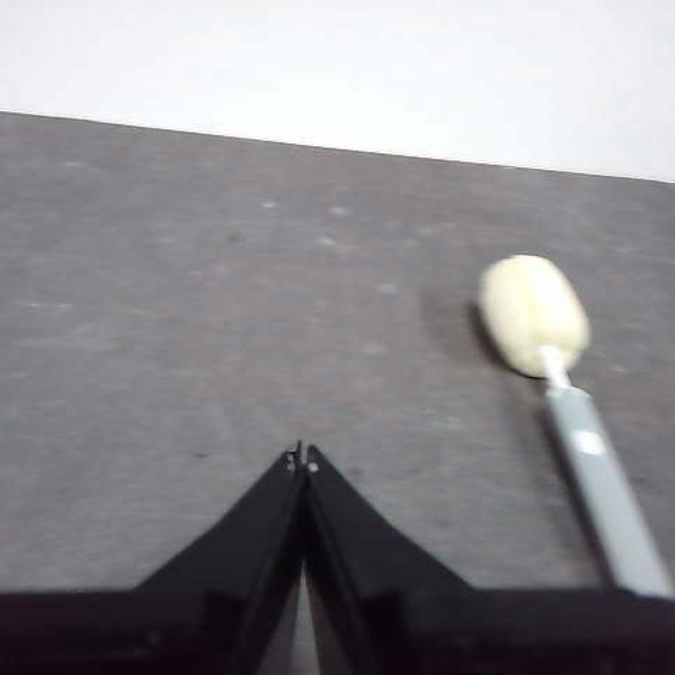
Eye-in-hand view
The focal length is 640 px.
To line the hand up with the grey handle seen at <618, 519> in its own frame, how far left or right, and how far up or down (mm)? right: 137 / down: 99
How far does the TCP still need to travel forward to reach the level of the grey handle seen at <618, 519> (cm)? 12
